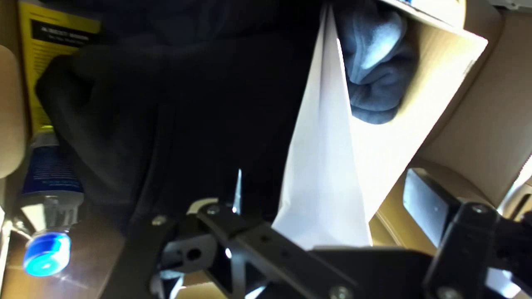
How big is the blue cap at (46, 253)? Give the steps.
Actual span ~ 3.8 cm
Opposite edges: (46, 232), (46, 276)
Apparent span = 276 - 232 = 44 px
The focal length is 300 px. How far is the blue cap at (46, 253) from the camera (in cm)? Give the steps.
Depth = focal length * actual span / apparent span = 300 * 3.8 / 44 = 25.9 cm
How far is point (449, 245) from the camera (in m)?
0.089
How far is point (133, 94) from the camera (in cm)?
24.2
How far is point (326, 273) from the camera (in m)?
0.075
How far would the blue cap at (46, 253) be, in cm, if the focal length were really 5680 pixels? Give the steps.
Depth = focal length * actual span / apparent span = 5680 * 3.8 / 44 = 490.5 cm
